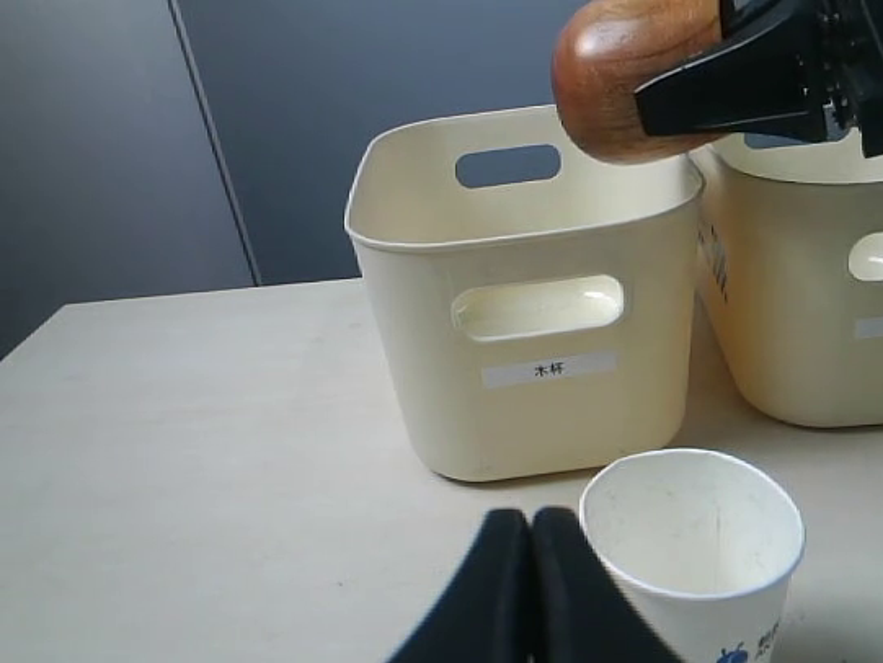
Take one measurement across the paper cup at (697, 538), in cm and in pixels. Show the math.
Actual size ≈ 8.1 cm
Endpoints: (619, 460), (779, 621)
Size in pixels = √((779 - 619)² + (621 - 460)²) = 227 px
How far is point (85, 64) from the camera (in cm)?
94.6
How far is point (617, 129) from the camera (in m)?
0.321
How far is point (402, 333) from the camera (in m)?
0.410
